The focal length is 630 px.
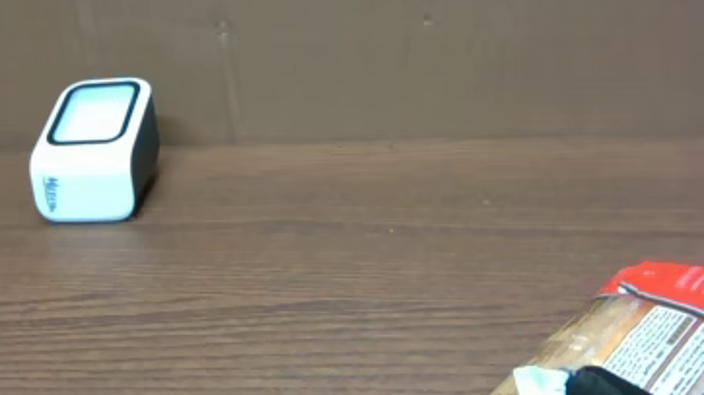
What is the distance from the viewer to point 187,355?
373 mm

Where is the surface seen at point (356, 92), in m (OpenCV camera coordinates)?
(0.003, -0.103, 0.620)

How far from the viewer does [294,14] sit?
587mm

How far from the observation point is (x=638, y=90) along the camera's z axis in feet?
1.98

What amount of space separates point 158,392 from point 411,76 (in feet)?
1.25

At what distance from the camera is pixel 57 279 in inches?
17.43

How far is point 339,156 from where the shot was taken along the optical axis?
610mm

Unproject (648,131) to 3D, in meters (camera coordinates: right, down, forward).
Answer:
(0.270, -0.062, 0.619)

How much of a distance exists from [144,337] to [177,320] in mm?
24

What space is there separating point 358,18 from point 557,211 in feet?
0.80

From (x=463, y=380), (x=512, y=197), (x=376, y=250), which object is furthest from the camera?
(x=512, y=197)

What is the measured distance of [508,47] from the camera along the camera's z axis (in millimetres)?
590

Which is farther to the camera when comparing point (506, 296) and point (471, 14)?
point (471, 14)

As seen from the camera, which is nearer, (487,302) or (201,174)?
(487,302)

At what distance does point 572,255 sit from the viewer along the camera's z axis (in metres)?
0.45

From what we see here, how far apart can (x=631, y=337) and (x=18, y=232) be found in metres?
0.45

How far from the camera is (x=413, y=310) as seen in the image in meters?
0.41

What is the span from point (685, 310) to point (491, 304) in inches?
4.31

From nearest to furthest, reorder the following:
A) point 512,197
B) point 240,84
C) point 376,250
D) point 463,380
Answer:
point 463,380 < point 376,250 < point 512,197 < point 240,84

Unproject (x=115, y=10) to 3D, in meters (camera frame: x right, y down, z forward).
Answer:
(-0.236, -0.187, 0.597)

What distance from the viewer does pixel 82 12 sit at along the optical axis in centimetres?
60.0

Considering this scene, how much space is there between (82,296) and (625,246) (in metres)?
0.38

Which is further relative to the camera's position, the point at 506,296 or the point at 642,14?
the point at 642,14
